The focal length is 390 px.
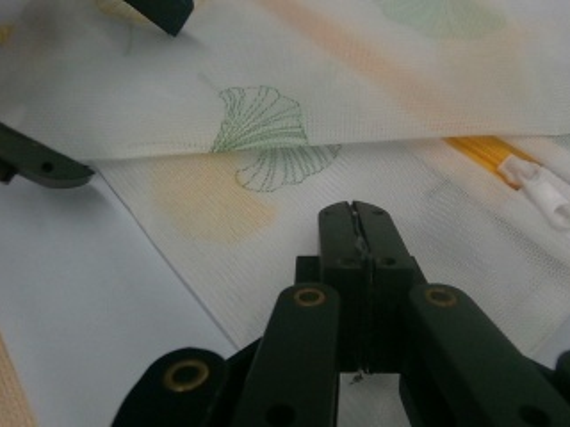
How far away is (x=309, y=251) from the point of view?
0.368 feet

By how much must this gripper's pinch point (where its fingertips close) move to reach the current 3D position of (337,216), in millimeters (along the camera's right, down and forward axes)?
(-6, -8, -18)

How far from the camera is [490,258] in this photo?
0.102 meters

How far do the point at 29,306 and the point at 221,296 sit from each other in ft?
0.208

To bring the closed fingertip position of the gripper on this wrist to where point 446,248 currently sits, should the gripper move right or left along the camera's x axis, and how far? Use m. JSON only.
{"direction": "right", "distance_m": 0.027}

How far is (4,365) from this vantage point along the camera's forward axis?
0.458 feet

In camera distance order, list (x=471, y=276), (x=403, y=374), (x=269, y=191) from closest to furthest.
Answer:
(x=403, y=374)
(x=471, y=276)
(x=269, y=191)

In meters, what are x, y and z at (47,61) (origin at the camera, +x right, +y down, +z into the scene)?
(-0.097, -0.063, 0.167)

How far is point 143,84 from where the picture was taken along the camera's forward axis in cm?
15.1

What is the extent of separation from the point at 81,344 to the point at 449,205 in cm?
11.6

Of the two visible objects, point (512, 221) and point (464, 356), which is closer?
point (464, 356)

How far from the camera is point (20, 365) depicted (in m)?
0.121

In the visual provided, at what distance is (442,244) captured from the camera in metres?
0.106

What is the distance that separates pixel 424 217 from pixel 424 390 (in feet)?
0.193

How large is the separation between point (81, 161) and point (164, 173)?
3.4 cm

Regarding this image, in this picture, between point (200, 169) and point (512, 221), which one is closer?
point (512, 221)

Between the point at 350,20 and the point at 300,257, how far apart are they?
0.101 metres

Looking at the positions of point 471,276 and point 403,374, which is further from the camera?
point 471,276

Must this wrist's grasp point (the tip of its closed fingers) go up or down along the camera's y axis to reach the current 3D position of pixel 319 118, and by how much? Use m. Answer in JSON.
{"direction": "up", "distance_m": 0.041}

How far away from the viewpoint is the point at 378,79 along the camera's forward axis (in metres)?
0.131

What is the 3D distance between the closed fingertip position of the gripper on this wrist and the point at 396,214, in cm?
1.7

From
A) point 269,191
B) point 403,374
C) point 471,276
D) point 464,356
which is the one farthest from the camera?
point 269,191

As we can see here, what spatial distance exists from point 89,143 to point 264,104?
0.065 meters

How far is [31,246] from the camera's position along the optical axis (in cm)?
13.6

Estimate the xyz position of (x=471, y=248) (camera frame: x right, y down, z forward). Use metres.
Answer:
(0.052, 0.010, 0.104)

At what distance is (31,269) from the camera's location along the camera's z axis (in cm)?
13.2

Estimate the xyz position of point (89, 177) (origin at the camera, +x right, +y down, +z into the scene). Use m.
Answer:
(-0.063, -0.012, 0.131)
